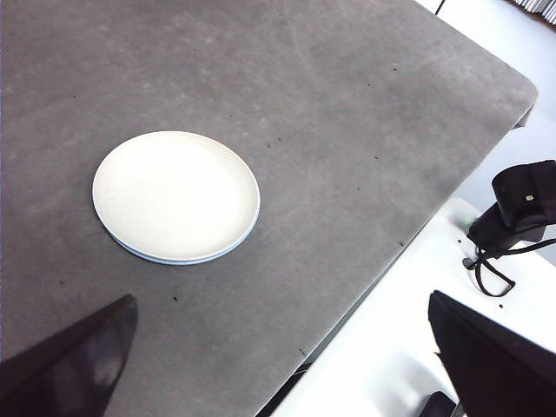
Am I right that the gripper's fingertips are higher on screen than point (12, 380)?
yes
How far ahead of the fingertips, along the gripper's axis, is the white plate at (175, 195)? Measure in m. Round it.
approx. 0.39 meters
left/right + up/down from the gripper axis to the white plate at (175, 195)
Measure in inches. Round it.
left by 6 inches and down by 4 inches
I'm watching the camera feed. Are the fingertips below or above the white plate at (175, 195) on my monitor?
below
